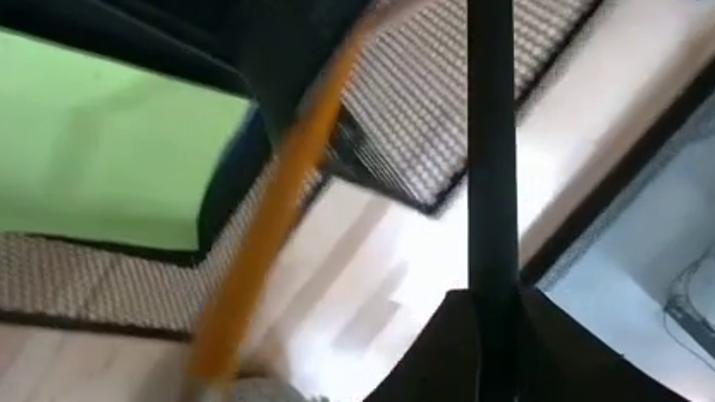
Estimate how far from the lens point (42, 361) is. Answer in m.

0.270 meters

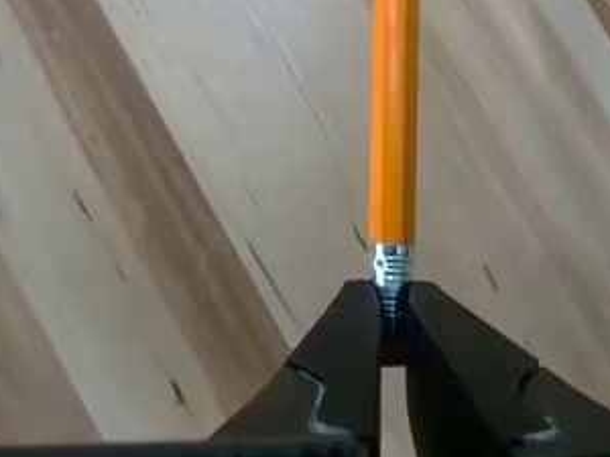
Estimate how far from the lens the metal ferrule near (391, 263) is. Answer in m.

0.101 meters

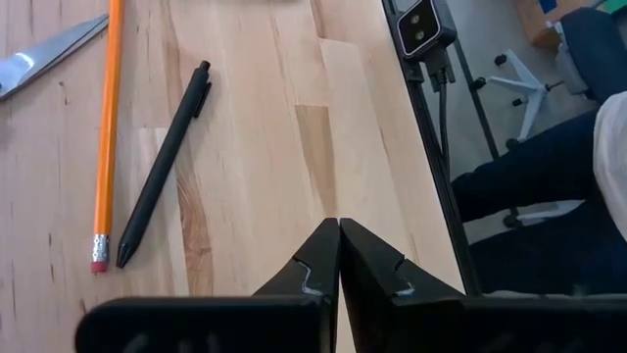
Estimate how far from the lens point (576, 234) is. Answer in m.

0.638 meters

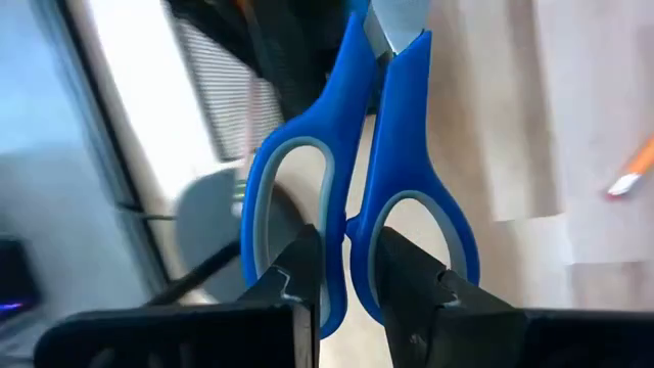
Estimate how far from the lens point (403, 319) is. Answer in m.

0.073 meters

